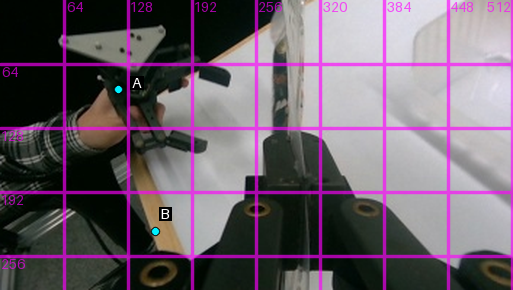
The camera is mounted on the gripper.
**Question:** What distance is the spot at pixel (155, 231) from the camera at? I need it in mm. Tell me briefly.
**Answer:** Roughly 381 millimeters from the viewpoint.

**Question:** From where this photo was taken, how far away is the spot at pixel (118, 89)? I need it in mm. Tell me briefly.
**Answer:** It's 336 millimeters away.

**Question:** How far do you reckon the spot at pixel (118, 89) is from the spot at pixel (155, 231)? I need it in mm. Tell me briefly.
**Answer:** The distance is about 170 millimeters.

